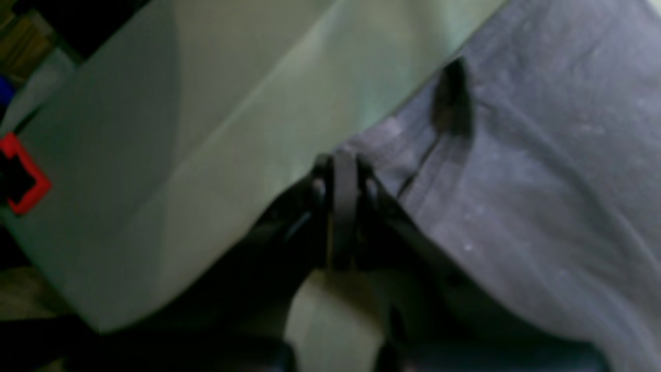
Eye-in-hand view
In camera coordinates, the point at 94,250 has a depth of 7.0 in.
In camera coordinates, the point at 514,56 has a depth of 7.9 in.
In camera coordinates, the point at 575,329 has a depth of 6.6 in.
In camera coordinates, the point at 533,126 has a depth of 7.6 in.
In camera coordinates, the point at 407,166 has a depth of 7.4 in.
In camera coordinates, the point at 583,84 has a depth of 7.8 in.
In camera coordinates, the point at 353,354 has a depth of 6.6 in.
